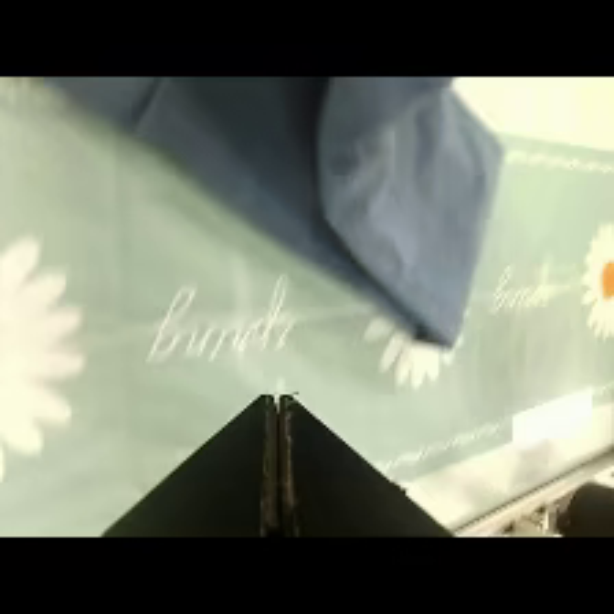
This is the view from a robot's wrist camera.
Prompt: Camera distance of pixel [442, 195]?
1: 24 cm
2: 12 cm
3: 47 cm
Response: 3

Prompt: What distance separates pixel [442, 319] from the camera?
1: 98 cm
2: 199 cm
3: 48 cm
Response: 3

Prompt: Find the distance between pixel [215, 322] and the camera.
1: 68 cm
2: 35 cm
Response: 2

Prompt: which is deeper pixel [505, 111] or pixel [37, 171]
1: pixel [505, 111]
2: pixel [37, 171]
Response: 1

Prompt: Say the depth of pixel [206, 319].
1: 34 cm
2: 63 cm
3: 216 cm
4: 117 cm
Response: 1

